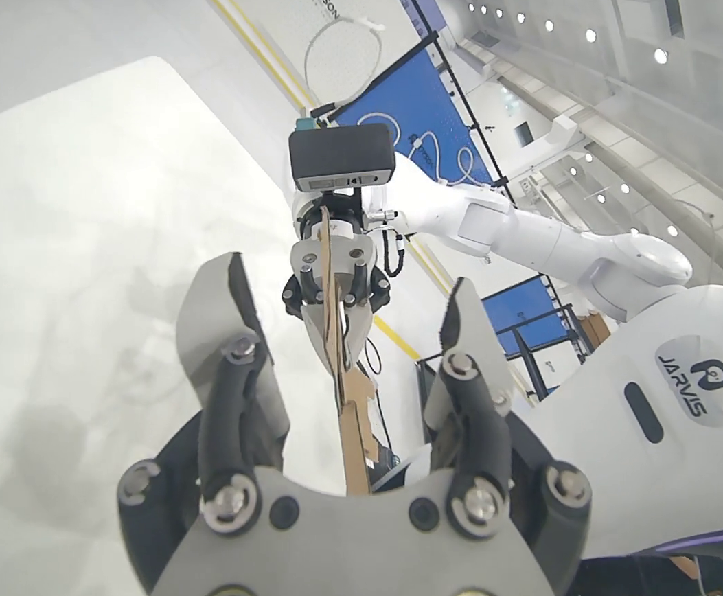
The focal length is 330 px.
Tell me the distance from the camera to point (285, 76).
8.3 feet
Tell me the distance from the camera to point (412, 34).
7.4 feet
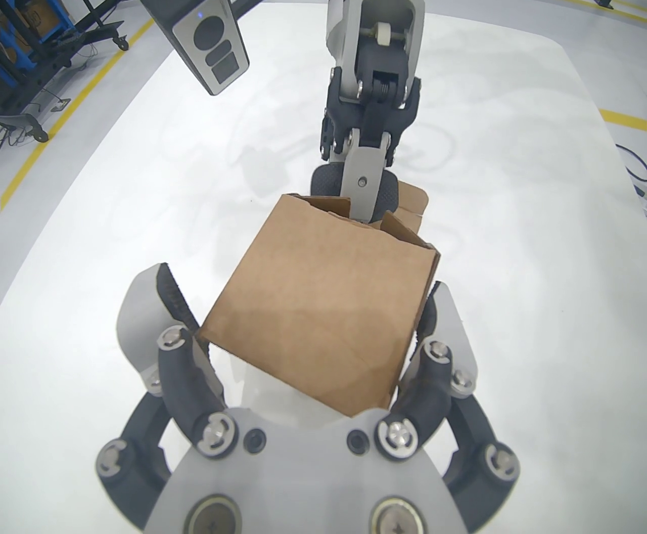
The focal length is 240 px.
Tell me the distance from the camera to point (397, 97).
0.3 feet
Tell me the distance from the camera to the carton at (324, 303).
0.3 feet
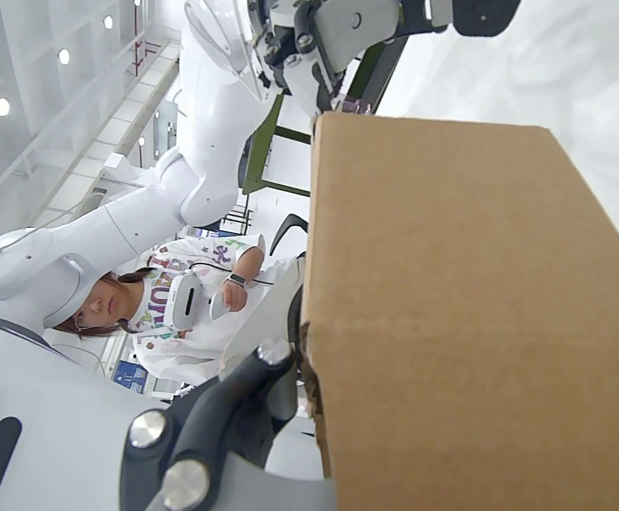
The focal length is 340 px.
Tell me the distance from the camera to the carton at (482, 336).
0.2 feet
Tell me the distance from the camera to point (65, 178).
17.3 feet
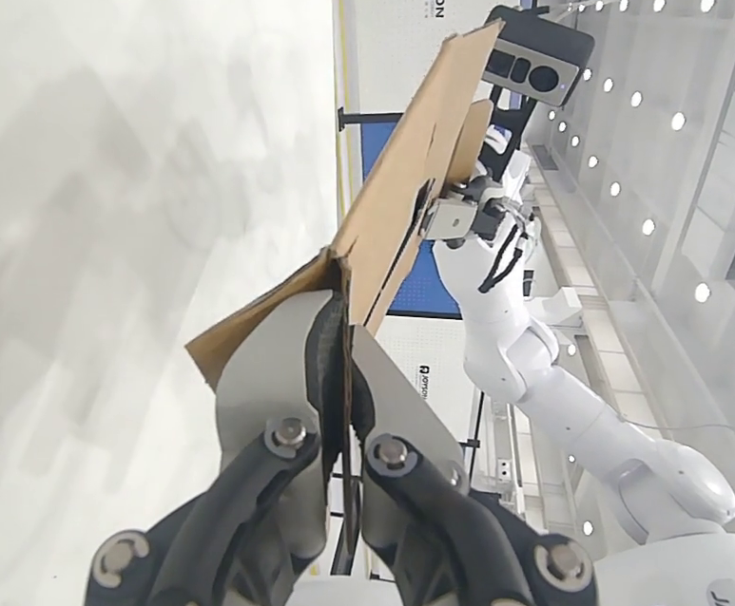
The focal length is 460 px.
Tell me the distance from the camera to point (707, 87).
15.3 feet
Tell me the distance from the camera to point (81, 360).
0.7 feet
